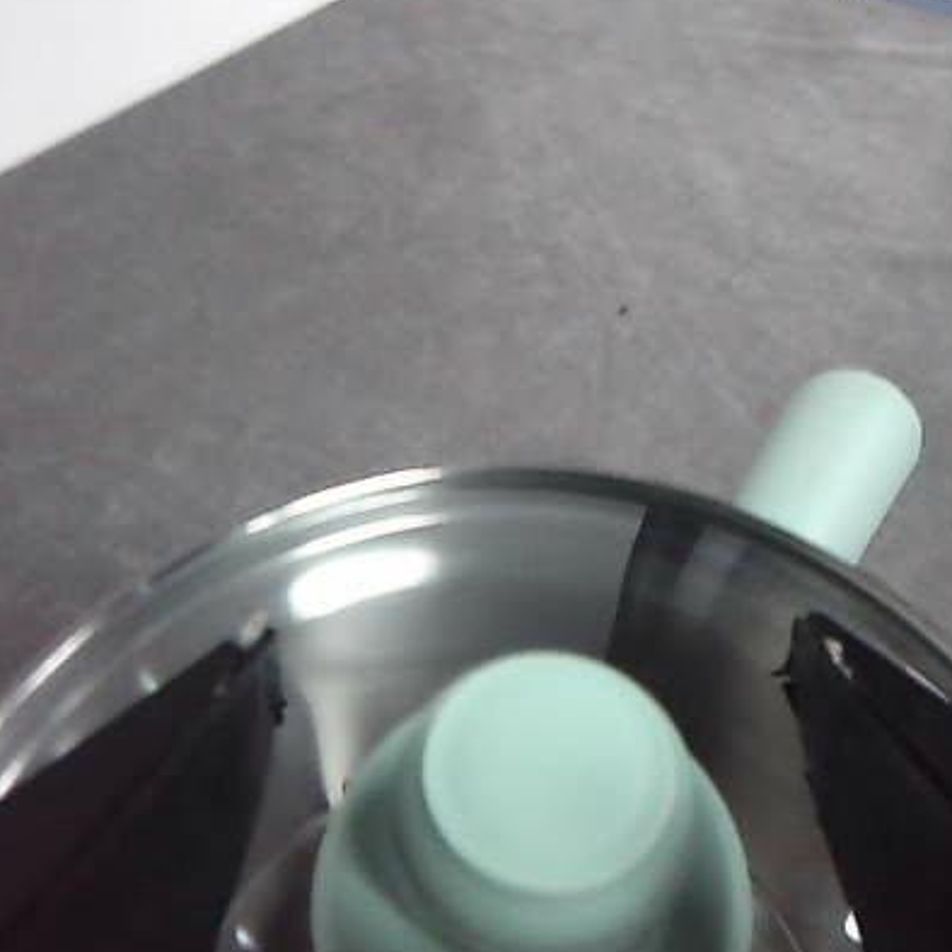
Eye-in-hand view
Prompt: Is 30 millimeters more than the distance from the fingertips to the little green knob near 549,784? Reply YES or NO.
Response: YES

